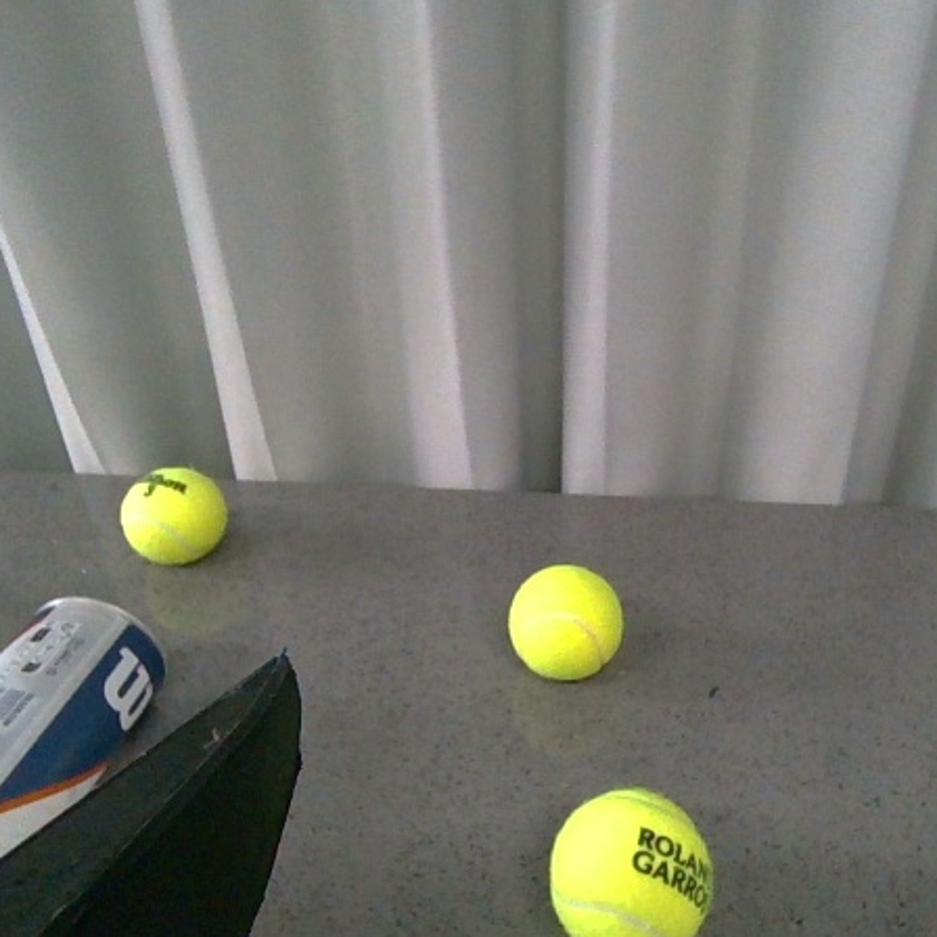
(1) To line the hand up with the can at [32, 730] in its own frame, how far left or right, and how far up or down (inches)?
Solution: left by 10, down by 8
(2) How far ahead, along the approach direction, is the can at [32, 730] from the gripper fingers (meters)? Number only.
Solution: 0.20
